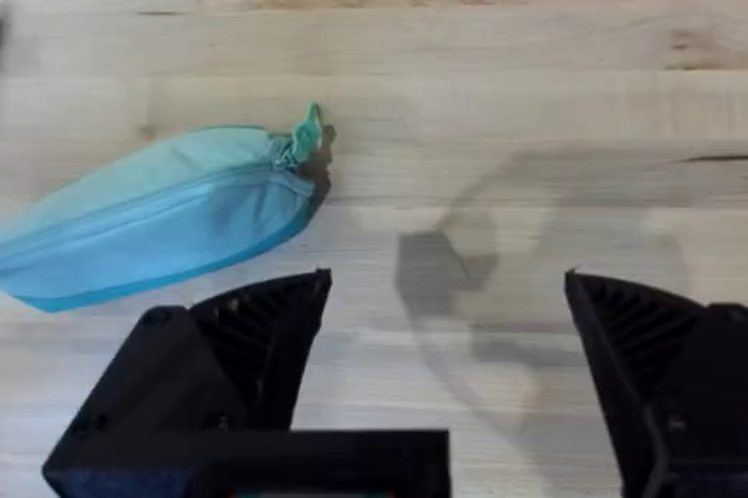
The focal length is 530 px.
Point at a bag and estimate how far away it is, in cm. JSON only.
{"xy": [188, 207], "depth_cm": 30.6}
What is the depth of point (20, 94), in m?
0.390
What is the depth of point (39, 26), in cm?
38.6
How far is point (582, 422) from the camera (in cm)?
37.0
